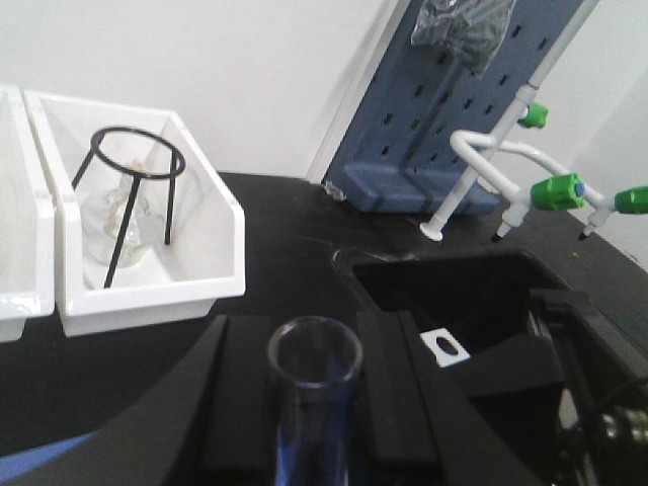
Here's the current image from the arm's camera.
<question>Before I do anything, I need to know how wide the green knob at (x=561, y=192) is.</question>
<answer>The green knob at (x=561, y=192): about 0.041 metres.</answer>
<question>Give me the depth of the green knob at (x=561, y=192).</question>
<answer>Estimated at 0.579 metres.</answer>
